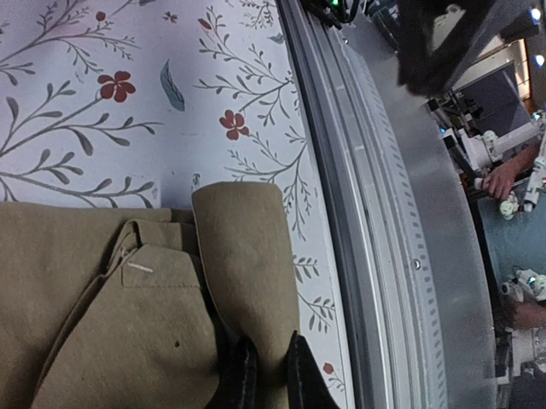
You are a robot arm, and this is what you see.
1. With point (69,133) as zero, what's the depth of point (392,181)?
Just about 6.7 in.
2. Find out if point (379,121) is farther than 6 in from the camera
yes
3. Depth of point (328,55) from the viewer?
Point (328,55) sits about 10.8 in away.
4. Which one is closer to the lens, point (267,291) or point (346,155), in this image?
Point (267,291), it seems.
5. From point (346,155), how far is point (379,121)?
About 4.3 in apart.
